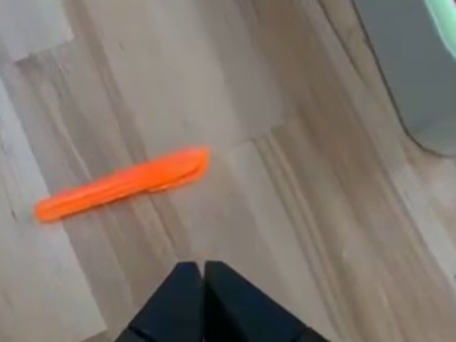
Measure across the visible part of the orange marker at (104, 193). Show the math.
True span ≈ 8.7 cm
Opposite edges: (37, 216), (207, 159)
Apparent span = sqrt((207 - 37)^2 + (216 - 159)^2) = 179 px
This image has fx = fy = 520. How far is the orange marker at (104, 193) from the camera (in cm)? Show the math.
Depth = focal length * true span / apparent span = 520 * 8.7 / 179 = 25.3 cm
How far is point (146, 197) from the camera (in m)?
0.256
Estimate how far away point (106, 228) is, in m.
0.251
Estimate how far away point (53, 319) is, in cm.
24.1
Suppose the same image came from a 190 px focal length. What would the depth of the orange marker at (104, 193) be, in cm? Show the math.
Depth = focal length * true span / apparent span = 190 * 8.7 / 179 = 9.2 cm
